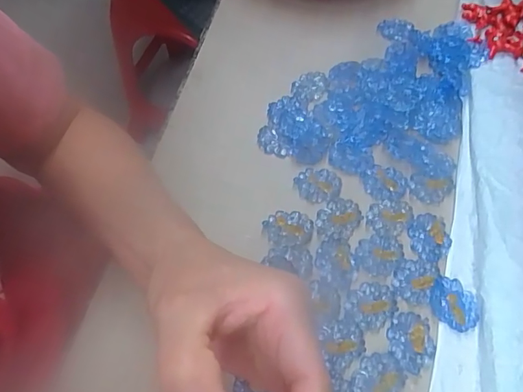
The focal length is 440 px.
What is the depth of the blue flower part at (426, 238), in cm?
34.3
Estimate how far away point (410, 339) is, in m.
0.30
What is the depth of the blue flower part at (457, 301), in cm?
31.2
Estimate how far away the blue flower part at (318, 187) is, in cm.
36.4
